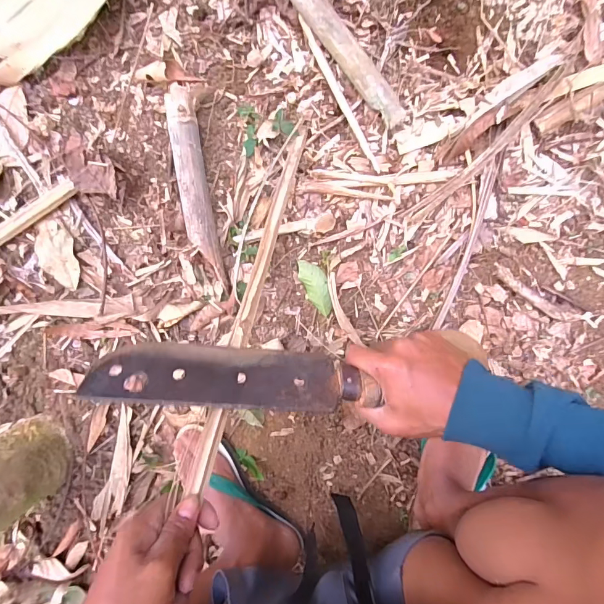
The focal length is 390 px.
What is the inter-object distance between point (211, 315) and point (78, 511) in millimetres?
382

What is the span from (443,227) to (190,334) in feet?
1.283

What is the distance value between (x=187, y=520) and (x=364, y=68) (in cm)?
52.3

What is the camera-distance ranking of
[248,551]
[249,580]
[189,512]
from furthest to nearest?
[248,551] → [249,580] → [189,512]

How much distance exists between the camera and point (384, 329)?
1.806ft

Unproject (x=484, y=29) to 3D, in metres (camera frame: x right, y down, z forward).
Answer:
(0.228, -0.340, 0.486)

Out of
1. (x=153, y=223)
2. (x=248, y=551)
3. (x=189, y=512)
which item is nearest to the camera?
(x=189, y=512)

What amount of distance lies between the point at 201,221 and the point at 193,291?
10.7 cm

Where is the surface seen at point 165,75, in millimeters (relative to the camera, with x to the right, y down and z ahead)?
(-186, -308, 530)

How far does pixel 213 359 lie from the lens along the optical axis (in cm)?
35.9

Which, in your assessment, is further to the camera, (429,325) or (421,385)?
(429,325)

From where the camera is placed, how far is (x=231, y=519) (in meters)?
0.521

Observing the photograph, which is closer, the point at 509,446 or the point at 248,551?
the point at 509,446

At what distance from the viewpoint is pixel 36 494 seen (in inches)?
21.68

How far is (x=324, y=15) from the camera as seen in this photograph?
481 millimetres

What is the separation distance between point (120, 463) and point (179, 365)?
0.344 meters

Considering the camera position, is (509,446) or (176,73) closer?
(509,446)

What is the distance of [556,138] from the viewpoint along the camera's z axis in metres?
0.501

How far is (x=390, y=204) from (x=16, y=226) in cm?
55.0

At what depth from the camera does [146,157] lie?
0.564 metres

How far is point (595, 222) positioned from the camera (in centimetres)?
50.3

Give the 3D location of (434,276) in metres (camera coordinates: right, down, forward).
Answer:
(0.182, -0.036, 0.539)

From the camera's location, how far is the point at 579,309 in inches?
20.72
